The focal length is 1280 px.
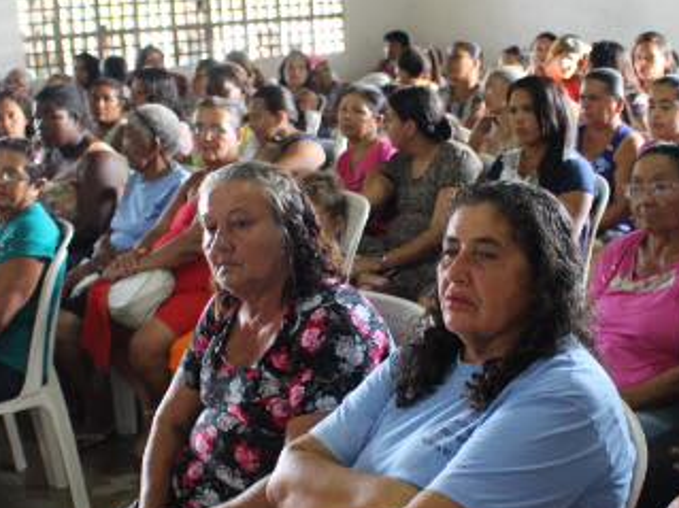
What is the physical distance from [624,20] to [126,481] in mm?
6967

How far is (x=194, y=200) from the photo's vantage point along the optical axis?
427 centimetres

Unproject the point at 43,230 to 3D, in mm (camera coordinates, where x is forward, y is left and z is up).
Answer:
(3494, 805, 63)

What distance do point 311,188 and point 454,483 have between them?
7.23 feet

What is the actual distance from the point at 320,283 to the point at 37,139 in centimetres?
376

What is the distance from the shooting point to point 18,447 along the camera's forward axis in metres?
4.11

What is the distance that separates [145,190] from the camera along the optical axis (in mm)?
4604

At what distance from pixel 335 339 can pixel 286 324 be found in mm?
106

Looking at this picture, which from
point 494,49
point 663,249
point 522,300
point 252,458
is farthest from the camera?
point 494,49

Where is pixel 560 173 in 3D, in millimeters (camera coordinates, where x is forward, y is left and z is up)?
(3921, -681, 248)

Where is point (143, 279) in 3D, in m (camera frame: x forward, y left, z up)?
(4.05, 0.62, -0.08)

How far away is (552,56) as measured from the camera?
21.5 feet

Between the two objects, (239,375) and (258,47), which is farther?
(258,47)

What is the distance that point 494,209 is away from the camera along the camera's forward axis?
1796 millimetres

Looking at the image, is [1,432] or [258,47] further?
[258,47]

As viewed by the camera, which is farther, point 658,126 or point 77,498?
point 658,126

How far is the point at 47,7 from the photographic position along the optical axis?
431 inches

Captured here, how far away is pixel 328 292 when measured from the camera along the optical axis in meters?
2.35

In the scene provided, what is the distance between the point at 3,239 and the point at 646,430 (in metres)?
1.79

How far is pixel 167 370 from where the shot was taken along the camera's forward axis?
399cm

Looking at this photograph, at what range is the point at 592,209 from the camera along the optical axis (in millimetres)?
3921

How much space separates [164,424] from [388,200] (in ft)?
6.57

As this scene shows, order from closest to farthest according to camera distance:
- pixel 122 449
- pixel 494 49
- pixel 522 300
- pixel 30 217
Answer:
pixel 522 300 → pixel 30 217 → pixel 122 449 → pixel 494 49
